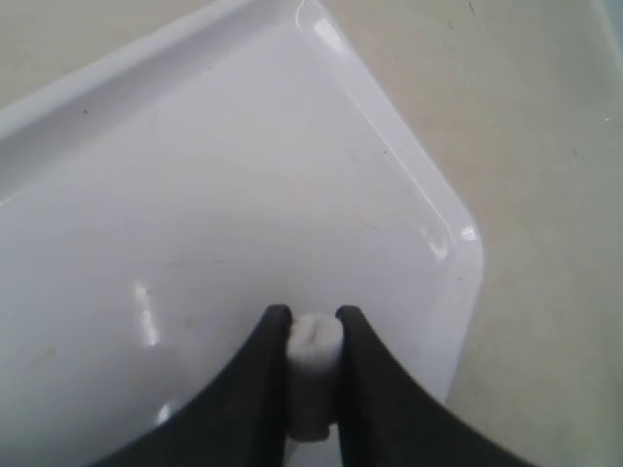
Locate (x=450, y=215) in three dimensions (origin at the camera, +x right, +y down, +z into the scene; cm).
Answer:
(8.1, 0.2, 27.7)

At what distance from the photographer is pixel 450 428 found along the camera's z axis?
0.068 meters

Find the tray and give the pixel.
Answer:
[244,175]

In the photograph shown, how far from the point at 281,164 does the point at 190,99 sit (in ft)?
0.152

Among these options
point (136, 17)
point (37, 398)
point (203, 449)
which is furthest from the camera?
point (136, 17)

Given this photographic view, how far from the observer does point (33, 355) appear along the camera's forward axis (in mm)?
125

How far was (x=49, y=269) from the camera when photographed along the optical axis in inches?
5.26

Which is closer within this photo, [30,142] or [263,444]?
[263,444]

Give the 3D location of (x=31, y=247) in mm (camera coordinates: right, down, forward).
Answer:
(-76, 10, 132)

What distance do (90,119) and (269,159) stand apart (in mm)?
73

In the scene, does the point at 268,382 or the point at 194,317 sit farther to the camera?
the point at 194,317

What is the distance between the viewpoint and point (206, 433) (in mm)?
66

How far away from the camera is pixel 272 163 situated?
0.666ft

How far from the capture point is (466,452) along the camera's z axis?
0.062 metres

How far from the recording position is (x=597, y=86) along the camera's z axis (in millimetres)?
626

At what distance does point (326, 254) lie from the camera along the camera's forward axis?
0.683ft

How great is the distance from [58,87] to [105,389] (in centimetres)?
8.8

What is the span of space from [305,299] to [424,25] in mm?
249
